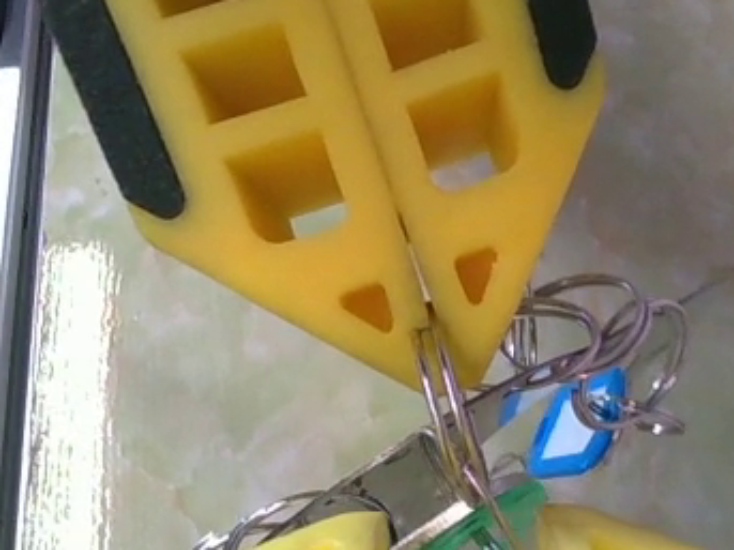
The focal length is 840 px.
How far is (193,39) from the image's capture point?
0.084 m

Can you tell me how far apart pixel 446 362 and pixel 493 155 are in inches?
1.05

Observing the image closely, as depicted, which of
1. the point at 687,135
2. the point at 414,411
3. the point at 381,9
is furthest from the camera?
the point at 687,135

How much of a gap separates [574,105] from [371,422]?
0.663ft

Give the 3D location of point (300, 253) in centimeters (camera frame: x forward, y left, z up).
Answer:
(9.0, 0.7, 0.2)

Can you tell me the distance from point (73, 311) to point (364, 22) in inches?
9.19

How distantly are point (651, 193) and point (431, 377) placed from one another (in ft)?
0.785

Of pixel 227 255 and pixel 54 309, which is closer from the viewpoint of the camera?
pixel 227 255

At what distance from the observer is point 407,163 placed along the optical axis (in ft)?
0.286

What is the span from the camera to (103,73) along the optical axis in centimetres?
8.5

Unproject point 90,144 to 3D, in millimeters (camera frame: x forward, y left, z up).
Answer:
(314, 101, 48)

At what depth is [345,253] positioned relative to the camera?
0.089 metres

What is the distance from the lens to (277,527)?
0.844 ft

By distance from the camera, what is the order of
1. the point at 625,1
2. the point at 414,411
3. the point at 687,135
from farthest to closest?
1. the point at 625,1
2. the point at 687,135
3. the point at 414,411

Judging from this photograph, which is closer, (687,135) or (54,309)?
(54,309)

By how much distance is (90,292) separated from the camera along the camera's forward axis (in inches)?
11.56

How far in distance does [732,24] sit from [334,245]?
30.8 centimetres

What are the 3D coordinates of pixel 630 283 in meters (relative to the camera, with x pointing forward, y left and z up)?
(0.292, -0.094, -0.003)

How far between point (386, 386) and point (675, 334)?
0.101 meters

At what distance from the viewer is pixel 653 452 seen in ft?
0.893

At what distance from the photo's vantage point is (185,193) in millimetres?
88

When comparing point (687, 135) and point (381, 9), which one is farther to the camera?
point (687, 135)

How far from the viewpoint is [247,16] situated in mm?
83
